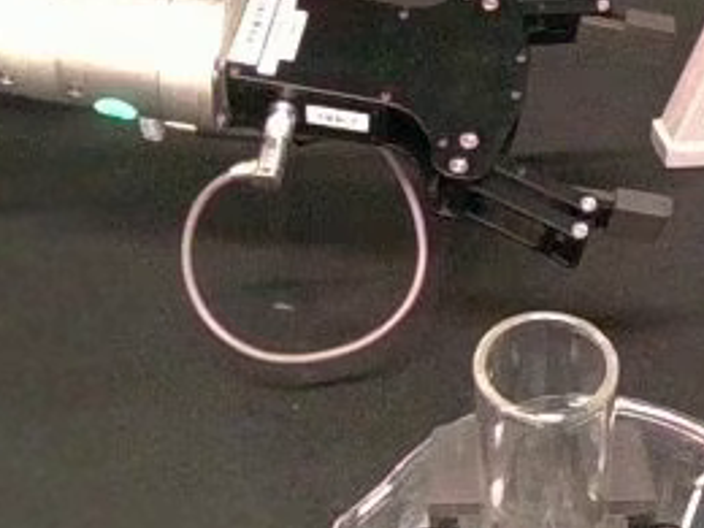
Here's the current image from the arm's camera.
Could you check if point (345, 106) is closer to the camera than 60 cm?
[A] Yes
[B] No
A

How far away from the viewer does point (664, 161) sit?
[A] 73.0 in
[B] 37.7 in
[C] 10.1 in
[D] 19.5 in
D

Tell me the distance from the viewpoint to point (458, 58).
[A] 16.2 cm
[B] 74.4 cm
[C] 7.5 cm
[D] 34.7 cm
D

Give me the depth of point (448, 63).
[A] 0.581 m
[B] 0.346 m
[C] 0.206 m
B

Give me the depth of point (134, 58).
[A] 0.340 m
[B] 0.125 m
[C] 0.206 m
A

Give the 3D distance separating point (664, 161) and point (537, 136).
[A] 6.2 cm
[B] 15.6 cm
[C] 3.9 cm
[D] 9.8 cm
A

